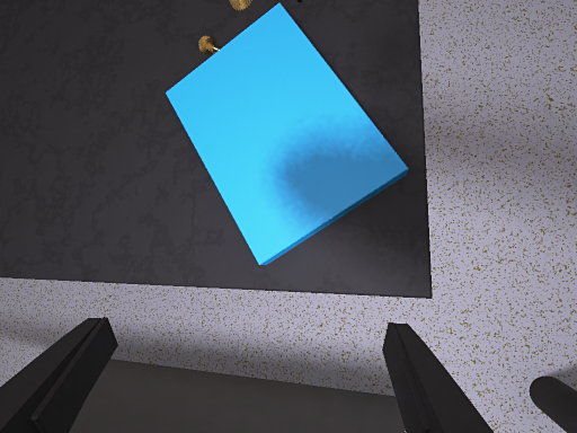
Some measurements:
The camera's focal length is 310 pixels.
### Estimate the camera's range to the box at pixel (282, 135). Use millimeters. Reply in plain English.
Relative to the camera, the box at pixel (282, 135) sits at a depth of 312 mm.

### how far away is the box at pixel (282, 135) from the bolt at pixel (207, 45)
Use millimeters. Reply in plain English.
The Euclidean distance from the bolt at pixel (207, 45) to the box at pixel (282, 135) measures 160 mm.

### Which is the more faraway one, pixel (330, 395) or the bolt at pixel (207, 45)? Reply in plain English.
Of pixel (330, 395) and the bolt at pixel (207, 45), the one sitting further away is pixel (330, 395).

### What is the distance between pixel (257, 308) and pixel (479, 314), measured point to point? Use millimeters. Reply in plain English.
The distance separating pixel (257, 308) and pixel (479, 314) is roughly 662 mm.

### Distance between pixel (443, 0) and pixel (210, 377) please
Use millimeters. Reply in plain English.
Measured point to point, pixel (443, 0) and pixel (210, 377) are 1458 mm apart.

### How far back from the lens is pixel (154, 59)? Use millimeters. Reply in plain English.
Relative to the camera, pixel (154, 59) sits at a depth of 402 mm.

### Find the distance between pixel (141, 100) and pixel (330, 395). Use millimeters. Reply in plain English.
The distance of pixel (141, 100) from pixel (330, 395) is about 874 mm.

